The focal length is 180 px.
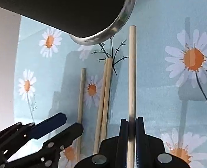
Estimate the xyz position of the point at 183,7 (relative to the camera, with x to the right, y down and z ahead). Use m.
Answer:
(0.086, -0.085, 0.175)

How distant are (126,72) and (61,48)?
0.13m

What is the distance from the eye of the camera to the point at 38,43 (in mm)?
321

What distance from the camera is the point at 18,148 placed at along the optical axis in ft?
0.70

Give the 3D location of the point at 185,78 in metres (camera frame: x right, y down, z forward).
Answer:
(0.083, -0.005, 0.169)

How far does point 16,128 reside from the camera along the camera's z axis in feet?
0.77

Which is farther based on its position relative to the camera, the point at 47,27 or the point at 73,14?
the point at 47,27

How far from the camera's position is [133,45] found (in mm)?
124

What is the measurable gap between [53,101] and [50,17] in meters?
0.15

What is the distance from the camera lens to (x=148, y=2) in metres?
0.20

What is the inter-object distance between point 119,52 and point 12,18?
907 millimetres

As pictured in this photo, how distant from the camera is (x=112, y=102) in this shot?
21.8 centimetres

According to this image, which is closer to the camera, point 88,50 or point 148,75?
point 148,75

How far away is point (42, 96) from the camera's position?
30.2 centimetres

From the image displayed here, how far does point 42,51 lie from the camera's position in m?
0.31

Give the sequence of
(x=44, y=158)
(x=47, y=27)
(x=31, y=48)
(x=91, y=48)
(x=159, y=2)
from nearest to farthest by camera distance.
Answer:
1. (x=44, y=158)
2. (x=159, y=2)
3. (x=91, y=48)
4. (x=47, y=27)
5. (x=31, y=48)

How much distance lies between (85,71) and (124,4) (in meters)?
0.10
